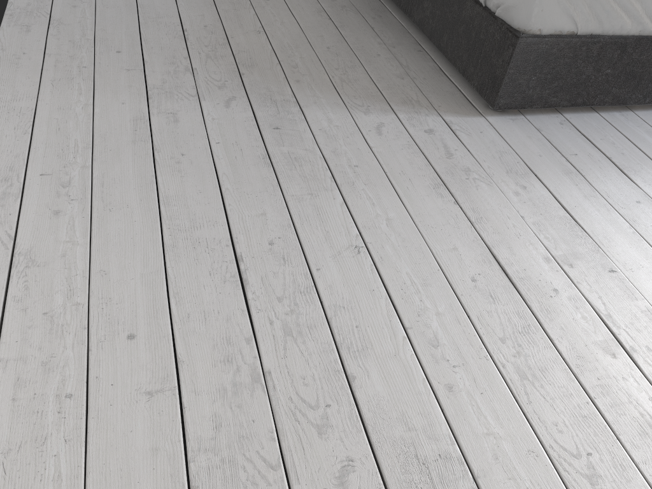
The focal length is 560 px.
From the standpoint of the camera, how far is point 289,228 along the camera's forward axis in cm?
154

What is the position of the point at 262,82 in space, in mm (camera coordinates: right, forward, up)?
(-241, 2128, 603)

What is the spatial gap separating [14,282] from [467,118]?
159cm

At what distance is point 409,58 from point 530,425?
5.69 feet

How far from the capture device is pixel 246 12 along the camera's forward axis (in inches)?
102

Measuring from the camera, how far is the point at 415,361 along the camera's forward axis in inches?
49.8

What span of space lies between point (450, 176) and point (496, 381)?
2.53 ft

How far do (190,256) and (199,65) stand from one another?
104cm

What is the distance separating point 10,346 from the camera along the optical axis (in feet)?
3.82

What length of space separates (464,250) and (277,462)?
794 mm

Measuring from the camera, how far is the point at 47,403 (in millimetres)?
1083

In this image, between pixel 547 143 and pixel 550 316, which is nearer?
pixel 550 316

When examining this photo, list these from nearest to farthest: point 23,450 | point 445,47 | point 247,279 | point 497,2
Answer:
1. point 23,450
2. point 247,279
3. point 497,2
4. point 445,47

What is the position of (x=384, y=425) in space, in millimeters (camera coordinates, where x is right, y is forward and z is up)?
(118, 1136, -368)

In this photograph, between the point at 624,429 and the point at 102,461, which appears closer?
the point at 102,461

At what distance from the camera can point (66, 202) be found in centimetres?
151

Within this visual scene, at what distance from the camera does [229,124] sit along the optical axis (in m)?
1.89

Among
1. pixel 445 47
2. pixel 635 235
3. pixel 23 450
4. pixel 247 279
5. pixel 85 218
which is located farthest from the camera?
pixel 445 47

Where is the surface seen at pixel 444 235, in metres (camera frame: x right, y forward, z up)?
(0.34, 1.60, 0.02)

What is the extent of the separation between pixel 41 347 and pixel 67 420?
190 mm

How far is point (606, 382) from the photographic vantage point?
128 cm

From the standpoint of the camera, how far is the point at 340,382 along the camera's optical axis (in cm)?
120

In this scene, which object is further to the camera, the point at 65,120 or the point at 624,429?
the point at 65,120
